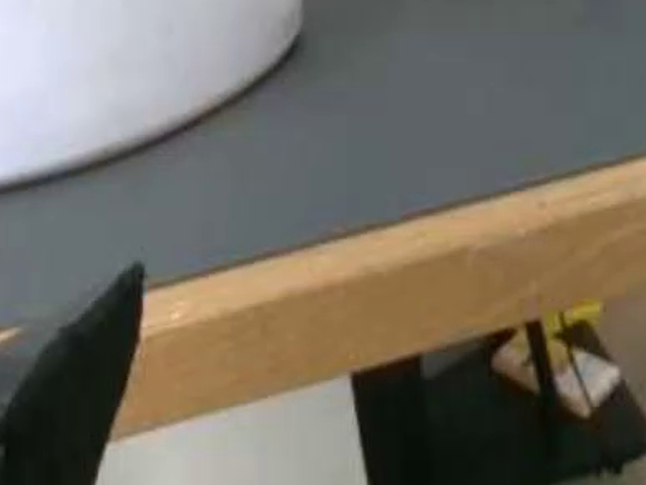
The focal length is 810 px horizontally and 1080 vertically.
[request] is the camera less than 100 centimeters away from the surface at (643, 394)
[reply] no
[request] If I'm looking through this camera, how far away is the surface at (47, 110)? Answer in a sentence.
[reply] The distance between the lens and the surface at (47, 110) is 28.5 centimeters.
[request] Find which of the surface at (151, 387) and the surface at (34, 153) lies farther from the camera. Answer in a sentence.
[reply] Of the pair the surface at (151, 387) and the surface at (34, 153), the one farther out is the surface at (34, 153).
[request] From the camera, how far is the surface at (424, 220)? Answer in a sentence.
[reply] The surface at (424, 220) has a depth from the camera of 23.0 centimeters.
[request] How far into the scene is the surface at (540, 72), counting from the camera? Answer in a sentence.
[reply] From the lens, the surface at (540, 72) is about 28.8 centimeters away.
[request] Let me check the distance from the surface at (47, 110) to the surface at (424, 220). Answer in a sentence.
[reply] Taking depth into account, the surface at (47, 110) and the surface at (424, 220) are 13.6 centimeters apart.
